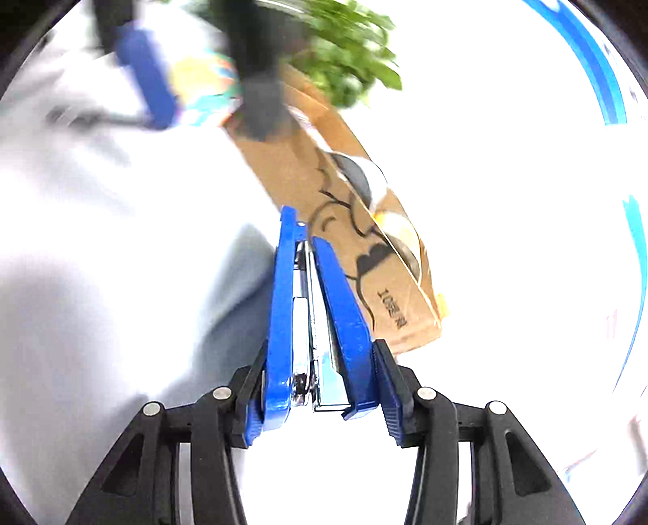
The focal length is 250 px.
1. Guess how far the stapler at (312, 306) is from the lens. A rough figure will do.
approx. 12 centimetres
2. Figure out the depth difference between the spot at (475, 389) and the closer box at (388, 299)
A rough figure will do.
approx. 56 centimetres
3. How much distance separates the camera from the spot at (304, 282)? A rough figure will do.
approx. 13 centimetres
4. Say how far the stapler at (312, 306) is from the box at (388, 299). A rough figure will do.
approx. 15 centimetres
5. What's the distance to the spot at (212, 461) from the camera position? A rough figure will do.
approx. 5 centimetres
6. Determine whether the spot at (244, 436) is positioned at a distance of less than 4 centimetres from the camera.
no
